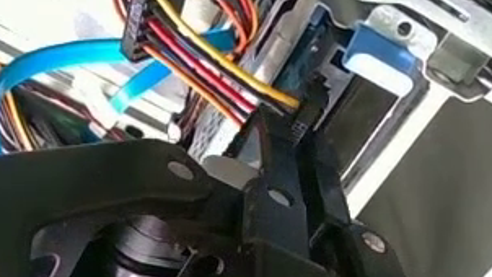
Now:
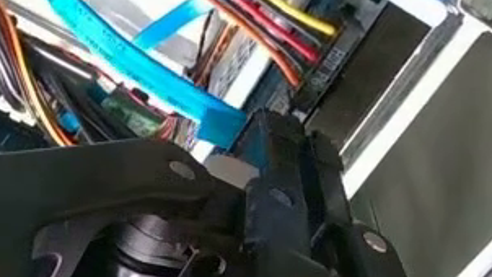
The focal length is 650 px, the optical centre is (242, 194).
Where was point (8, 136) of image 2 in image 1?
hidden
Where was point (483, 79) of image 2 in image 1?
[468, 117]
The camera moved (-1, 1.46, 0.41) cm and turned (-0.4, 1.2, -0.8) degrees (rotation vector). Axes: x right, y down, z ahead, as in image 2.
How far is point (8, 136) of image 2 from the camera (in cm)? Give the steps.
Same point in image 1: hidden, so can't triangulate
Depth ≈ 30.7 cm
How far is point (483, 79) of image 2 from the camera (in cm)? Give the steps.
Same point in image 1: (468, 117)
Lens distortion: small
With the camera's turn undone = (468, 117) rotated by (0.4, -1.2, 0.8) degrees = (454, 116)
Shift in y = 116 - 79 = 37 px
Pixels from centre = 116 - 194 = -78 px
Depth = (focal length × move down - pixels from centre × move ahead) / shift = (650 × 1.46 - (-78) × 0.41) / 37 = (949 - (-31.98)) / 37 = 980.98 / 37 = 26.5 cm
